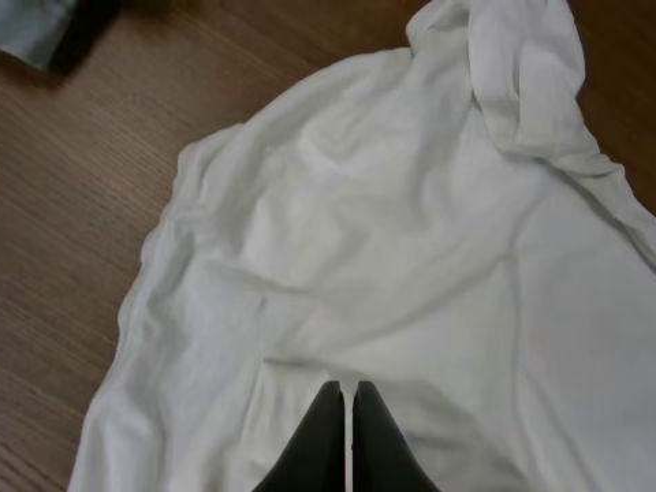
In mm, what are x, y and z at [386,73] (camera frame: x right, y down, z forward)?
(36, -108, 274)

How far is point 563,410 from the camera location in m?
0.252

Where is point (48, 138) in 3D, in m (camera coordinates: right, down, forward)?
(-0.149, -0.057, 0.243)

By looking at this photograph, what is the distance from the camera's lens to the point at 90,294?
0.233 metres

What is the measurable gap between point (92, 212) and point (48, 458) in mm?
122

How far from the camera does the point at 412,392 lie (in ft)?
0.801

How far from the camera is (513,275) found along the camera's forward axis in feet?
0.861

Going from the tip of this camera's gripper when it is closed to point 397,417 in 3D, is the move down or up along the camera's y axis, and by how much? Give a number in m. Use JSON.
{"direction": "down", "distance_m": 0.060}

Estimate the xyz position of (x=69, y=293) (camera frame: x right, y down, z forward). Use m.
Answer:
(-0.132, 0.024, 0.232)

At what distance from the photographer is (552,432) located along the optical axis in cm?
25.0

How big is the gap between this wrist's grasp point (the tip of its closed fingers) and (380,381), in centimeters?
15.6

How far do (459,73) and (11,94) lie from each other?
0.258 meters

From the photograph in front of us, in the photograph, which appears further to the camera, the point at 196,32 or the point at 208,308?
the point at 196,32

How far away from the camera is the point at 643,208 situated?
281 millimetres

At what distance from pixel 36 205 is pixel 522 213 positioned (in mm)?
274

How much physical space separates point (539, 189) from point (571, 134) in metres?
0.047

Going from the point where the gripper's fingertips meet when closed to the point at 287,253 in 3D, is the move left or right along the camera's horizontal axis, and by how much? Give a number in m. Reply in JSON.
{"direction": "left", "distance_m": 0.027}

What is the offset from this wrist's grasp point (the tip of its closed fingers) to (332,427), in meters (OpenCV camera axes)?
(-0.004, -0.004, -0.023)

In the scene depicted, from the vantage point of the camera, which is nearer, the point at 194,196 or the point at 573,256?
the point at 194,196

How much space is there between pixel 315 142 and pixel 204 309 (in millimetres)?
113

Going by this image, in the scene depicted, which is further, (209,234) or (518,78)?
(518,78)

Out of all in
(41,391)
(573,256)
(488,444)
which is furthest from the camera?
(573,256)

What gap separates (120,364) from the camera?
0.230m

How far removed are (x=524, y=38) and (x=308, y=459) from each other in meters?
0.315

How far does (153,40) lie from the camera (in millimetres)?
259

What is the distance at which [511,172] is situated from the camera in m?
0.273

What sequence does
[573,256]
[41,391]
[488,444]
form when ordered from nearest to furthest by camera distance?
[41,391]
[488,444]
[573,256]
